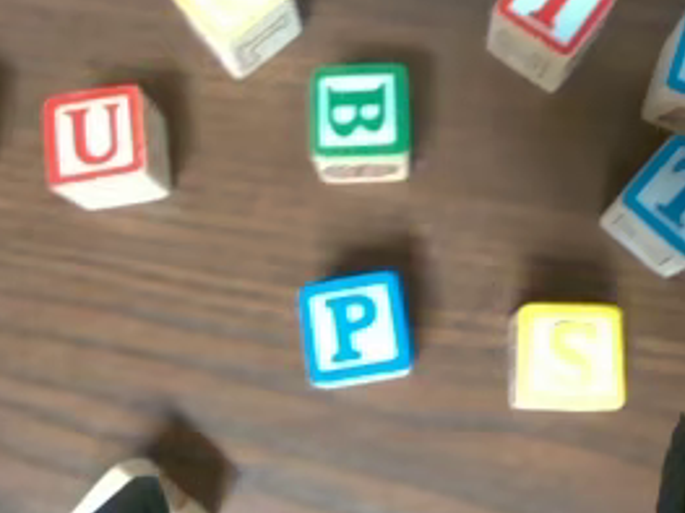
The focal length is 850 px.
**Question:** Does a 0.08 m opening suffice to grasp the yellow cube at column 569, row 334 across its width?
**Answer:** yes

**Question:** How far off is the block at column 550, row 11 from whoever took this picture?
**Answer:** ~0.268 m

